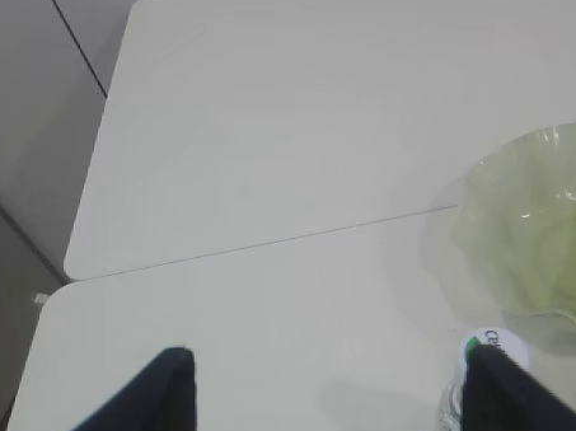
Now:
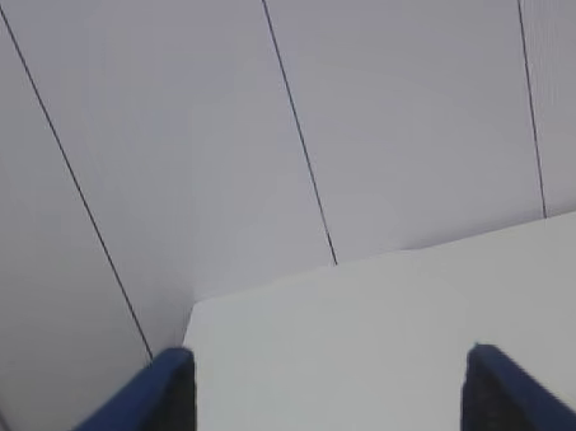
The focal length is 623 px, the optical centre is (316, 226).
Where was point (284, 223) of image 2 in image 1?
out of view
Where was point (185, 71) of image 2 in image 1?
out of view
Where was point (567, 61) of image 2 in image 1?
out of view
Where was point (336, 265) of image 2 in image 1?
out of view
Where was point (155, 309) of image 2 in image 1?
[87, 8]
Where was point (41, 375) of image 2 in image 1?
out of view
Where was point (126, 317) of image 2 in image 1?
[53, 16]
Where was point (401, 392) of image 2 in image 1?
[367, 104]
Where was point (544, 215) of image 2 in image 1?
out of view
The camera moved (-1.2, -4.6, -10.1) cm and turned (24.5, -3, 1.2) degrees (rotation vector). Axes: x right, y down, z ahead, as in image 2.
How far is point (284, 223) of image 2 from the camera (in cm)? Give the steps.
Match in image 1: out of view, so can't triangulate
Depth: about 115.8 cm
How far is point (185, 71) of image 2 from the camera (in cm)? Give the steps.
Match in image 1: out of view, so can't triangulate
Depth: about 103.6 cm
